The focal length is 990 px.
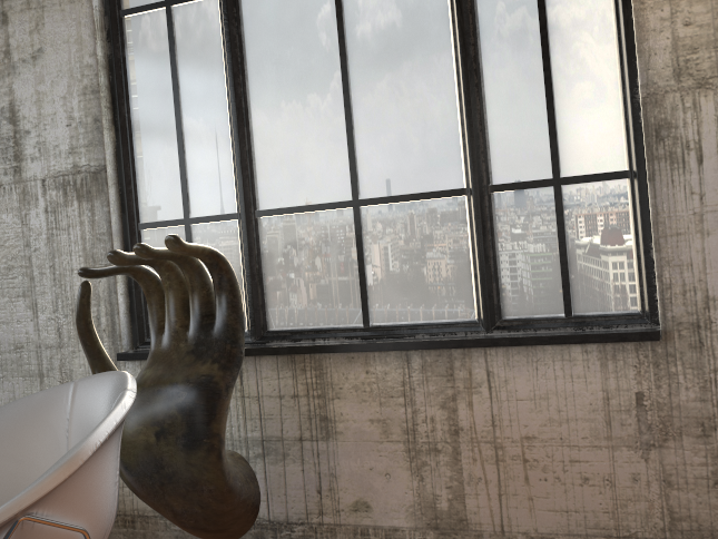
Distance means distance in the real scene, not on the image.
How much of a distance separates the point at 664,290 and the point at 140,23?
2.74 m

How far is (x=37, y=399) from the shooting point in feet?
11.6

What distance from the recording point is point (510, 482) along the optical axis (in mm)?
3959

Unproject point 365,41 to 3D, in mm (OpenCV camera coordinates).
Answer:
(29, -982, 4231)

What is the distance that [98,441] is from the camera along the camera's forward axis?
2803mm

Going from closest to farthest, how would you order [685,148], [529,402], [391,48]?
1. [685,148]
2. [529,402]
3. [391,48]

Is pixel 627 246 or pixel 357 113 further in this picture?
pixel 357 113

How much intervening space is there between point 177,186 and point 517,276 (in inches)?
67.2

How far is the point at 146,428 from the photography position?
3.91 metres

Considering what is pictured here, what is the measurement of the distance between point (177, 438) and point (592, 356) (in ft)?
5.36

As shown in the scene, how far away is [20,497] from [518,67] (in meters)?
2.46

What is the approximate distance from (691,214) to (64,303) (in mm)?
2993

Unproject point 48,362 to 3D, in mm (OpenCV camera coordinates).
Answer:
(-1550, 463, 4954)

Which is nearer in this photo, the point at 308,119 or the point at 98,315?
the point at 308,119

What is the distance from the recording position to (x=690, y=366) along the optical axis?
364 cm

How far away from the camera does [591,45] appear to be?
3820mm

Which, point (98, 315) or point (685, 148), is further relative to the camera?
point (98, 315)

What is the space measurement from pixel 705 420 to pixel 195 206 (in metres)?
2.44

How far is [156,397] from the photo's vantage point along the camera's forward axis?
12.9 ft

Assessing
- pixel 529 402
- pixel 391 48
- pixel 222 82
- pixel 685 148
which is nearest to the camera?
pixel 685 148

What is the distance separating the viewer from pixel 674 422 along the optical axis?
3.67m

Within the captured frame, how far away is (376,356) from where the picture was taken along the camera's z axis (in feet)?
13.7

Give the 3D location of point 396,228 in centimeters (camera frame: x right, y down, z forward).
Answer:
(16, -17, 422)
